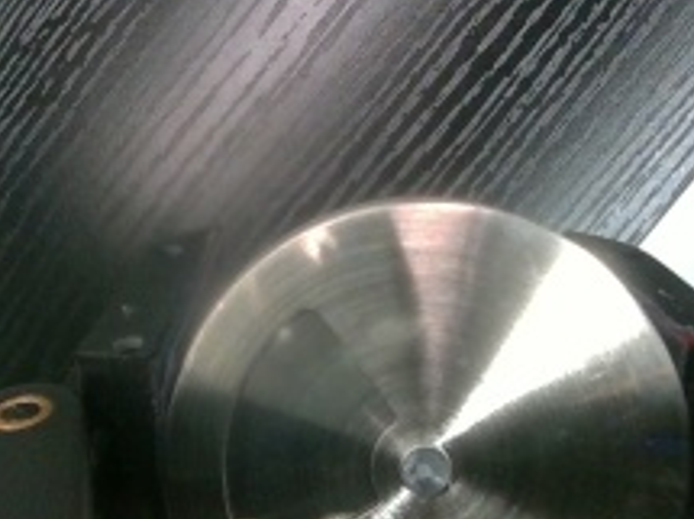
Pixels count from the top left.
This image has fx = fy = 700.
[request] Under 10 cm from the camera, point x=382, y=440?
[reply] yep
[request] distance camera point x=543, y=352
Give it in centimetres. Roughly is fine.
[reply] roughly 7 cm
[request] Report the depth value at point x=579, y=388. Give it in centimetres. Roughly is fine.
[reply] roughly 7 cm
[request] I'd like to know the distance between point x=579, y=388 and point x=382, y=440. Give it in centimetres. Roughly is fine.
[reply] roughly 2 cm
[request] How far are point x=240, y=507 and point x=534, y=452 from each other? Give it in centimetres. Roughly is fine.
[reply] roughly 3 cm
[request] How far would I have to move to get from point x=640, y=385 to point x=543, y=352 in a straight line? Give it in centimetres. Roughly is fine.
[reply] roughly 1 cm
